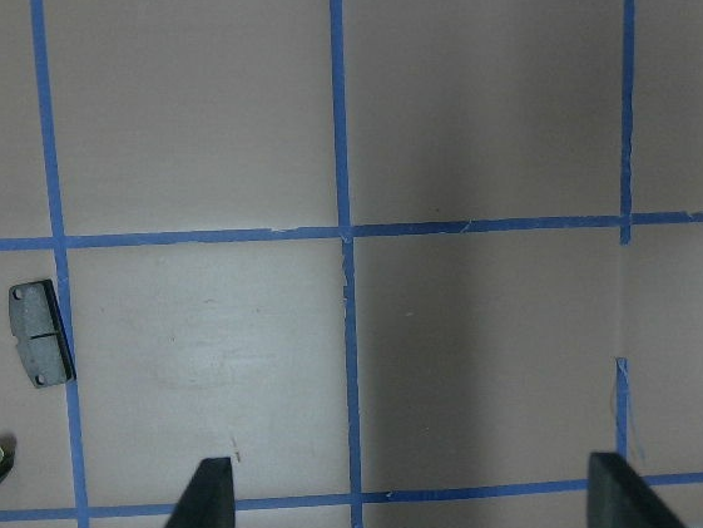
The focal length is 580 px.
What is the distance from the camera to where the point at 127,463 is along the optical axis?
0.51 meters

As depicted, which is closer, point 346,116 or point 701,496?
point 346,116

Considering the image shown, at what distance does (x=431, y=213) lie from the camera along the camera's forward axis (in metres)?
0.49

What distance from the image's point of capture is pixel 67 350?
1.626 ft

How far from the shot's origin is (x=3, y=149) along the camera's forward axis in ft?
1.56

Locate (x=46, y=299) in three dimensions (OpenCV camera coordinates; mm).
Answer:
(-254, 29, 488)

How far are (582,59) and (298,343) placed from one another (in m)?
0.34

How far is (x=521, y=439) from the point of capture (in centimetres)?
51.8

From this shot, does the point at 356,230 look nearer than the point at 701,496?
Yes

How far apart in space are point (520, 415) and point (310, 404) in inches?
7.37

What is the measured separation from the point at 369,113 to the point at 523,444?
0.32m

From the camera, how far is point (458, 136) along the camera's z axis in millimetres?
483

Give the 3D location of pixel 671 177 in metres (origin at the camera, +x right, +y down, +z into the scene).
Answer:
(0.275, -0.075, 0.492)

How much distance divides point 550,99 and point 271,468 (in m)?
0.40

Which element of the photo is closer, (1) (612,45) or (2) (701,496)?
(1) (612,45)

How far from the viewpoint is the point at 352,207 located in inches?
19.25

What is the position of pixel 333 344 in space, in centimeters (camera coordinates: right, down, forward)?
(-1.5, 6.9, 50.3)

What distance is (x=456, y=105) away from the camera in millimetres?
480

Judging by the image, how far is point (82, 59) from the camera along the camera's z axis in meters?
0.47

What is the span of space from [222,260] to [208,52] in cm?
17.0

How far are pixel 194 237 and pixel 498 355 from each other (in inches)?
11.04
